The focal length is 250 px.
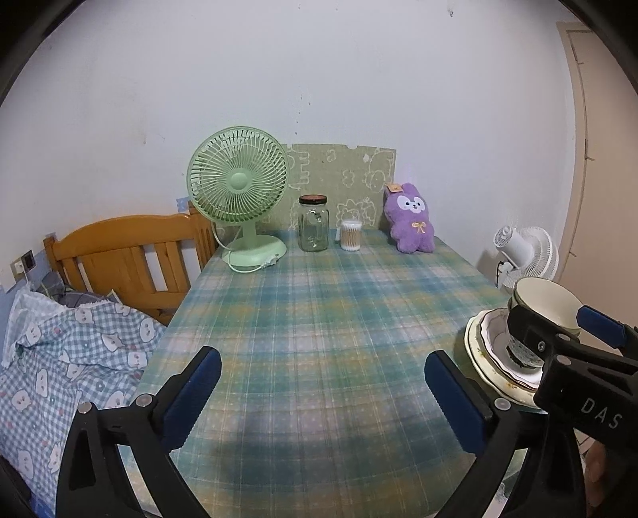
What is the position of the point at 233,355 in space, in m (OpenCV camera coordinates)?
(-0.125, 0.111, 0.322)

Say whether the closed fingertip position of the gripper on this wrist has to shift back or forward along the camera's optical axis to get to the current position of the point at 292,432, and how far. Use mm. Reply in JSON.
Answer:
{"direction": "forward", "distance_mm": 96}

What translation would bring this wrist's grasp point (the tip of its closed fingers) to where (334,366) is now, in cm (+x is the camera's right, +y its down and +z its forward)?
(1.7, 8.4, 18.2)

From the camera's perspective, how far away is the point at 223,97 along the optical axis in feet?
1.695

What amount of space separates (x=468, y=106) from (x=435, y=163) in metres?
0.267

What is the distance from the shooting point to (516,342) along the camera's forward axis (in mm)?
237

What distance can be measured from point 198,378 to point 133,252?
863mm

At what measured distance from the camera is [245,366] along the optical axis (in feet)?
1.007

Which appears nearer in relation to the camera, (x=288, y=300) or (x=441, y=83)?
(x=288, y=300)

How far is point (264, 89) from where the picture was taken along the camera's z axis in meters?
0.523

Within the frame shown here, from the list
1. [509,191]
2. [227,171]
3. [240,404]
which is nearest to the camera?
[240,404]

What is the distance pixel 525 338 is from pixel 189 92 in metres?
0.919

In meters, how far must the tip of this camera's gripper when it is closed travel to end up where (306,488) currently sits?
0.171

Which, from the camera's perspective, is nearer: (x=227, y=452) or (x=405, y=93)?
(x=227, y=452)

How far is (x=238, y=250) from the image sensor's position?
1.961 ft

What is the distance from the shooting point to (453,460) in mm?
178

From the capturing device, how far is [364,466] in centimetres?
19.0

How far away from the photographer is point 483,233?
2.652ft

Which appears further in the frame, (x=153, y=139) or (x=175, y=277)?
(x=175, y=277)

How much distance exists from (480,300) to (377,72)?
0.678m

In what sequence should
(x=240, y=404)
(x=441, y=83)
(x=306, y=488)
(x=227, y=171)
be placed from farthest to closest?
(x=441, y=83)
(x=227, y=171)
(x=240, y=404)
(x=306, y=488)

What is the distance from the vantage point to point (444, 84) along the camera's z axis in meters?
0.531

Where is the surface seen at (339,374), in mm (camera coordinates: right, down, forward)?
(23, 126, 300)

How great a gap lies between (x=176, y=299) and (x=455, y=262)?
3.028 feet

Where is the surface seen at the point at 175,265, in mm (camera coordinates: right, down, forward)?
(-494, -42, 725)

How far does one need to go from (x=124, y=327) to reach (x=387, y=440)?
86.6 cm

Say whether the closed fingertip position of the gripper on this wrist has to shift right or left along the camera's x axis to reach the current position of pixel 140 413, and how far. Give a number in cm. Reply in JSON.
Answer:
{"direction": "left", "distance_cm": 5.9}
